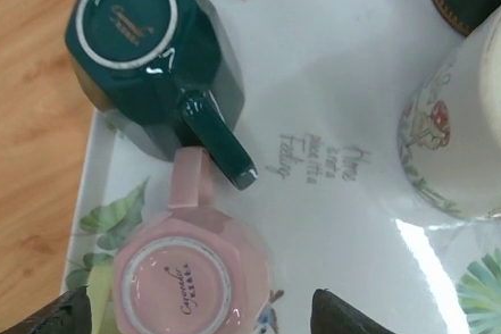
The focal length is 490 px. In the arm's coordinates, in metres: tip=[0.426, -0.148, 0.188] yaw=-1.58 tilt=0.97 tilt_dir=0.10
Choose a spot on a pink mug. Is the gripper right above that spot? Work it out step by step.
Pink mug: at (190, 291)
Spot straight below the gripper: (220, 291)
Offset right in the picture ≈ -0.013 m
Offset up in the picture ≈ 0.000 m
Picture right, in the arm's axes = (cos(yaw), sin(yaw)) = (cos(-1.58), sin(-1.58)) = (-0.009, -1.000)
Picture up, in the arm's axes = (-sin(yaw), cos(yaw)) = (1.000, -0.009)
Move = offset right × picture right + offset up × picture up = -0.013 × (-0.009, -1.000) + 0.000 × (1.000, -0.009) = (0.000, 0.013) m
Target = tip + move = (0.426, -0.148) + (0.000, 0.013) = (0.426, -0.135) m
Length of the move = √(0.000² + 0.013²) = 0.013 m
Lined up (within 0.02 m)? 0.013 < 0.02, so yes
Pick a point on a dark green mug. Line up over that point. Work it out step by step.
Dark green mug: at (157, 69)
Spot straight below the gripper: (220, 291)
Offset right in the picture ≈ -0.029 m
Offset up in the picture ≈ 0.097 m
Picture right, in the arm's axes = (cos(yaw), sin(yaw)) = (cos(-1.58), sin(-1.58)) = (-0.009, -1.000)
Picture up, in the arm's axes = (-sin(yaw), cos(yaw)) = (1.000, -0.009)
Move = offset right × picture right + offset up × picture up = -0.029 × (-0.009, -1.000) + 0.097 × (1.000, -0.009) = (0.097, 0.028) m
Target = tip + move = (0.426, -0.148) + (0.097, 0.028) = (0.523, -0.120) m
Length of the move = √(0.097² + 0.028²) = 0.101 m
Lined up to begin with (within 0.02 m)? 0.101 ≥ 0.02, so no
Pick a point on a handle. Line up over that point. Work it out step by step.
Handle: at (200, 113)
Spot straight below the gripper: (220, 291)
Offset right in the picture ≈ -0.014 m
Offset up in the picture ≈ 0.086 m
Picture right, in the arm's axes = (cos(yaw), sin(yaw)) = (cos(-1.58), sin(-1.58)) = (-0.009, -1.000)
Picture up, in the arm's axes = (-sin(yaw), cos(yaw)) = (1.000, -0.009)
Move = offset right × picture right + offset up × picture up = -0.014 × (-0.009, -1.000) + 0.086 × (1.000, -0.009) = (0.086, 0.013) m
Target = tip + move = (0.426, -0.148) + (0.086, 0.013) = (0.512, -0.135) m
Length of the move = √(0.086² + 0.013²) = 0.087 m
Lined up to begin with (within 0.02 m)? 0.087 ≥ 0.02, so no
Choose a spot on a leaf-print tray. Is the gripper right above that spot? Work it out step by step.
Leaf-print tray: at (341, 35)
Spot straight below the gripper: (220, 291)
Offset right in the picture ≈ 0.065 m
Offset up in the picture ≈ 0.162 m
Picture right, in the arm's axes = (cos(yaw), sin(yaw)) = (cos(-1.58), sin(-1.58)) = (-0.009, -1.000)
Picture up, in the arm's axes = (-sin(yaw), cos(yaw)) = (1.000, -0.009)
Move = offset right × picture right + offset up × picture up = 0.065 × (-0.009, -1.000) + 0.162 × (1.000, -0.009) = (0.161, -0.066) m
Target = tip + move = (0.426, -0.148) + (0.161, -0.066) = (0.587, -0.214) m
Length of the move = √(0.161² + (-0.066)²) = 0.174 m
Lined up (within 0.02 m)? 0.174 ≥ 0.02, so no
